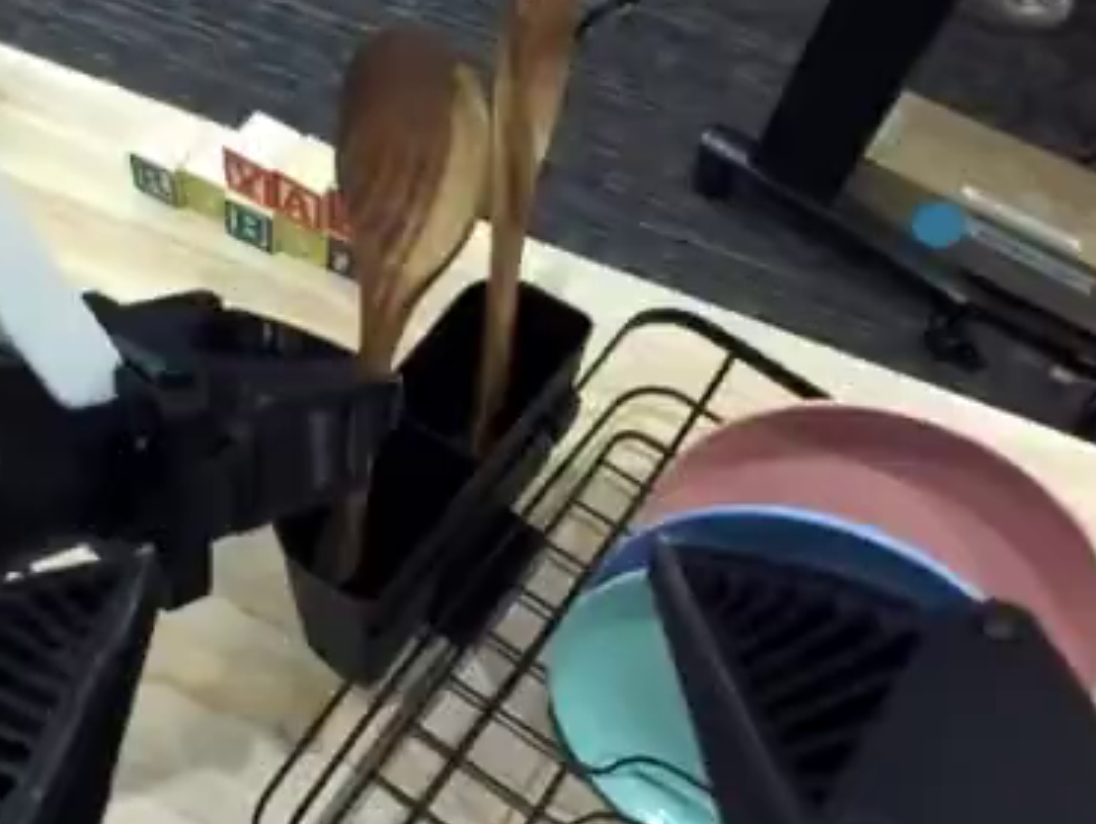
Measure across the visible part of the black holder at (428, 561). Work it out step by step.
Actual size ≈ 17.4 cm
Edge pixels: (320, 654), (583, 314)
Apparent size = √((583 − 320)² + (654 − 314)²) = 430 px
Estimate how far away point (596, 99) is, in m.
1.98
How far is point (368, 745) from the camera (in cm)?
47.4
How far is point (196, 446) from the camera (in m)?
0.28
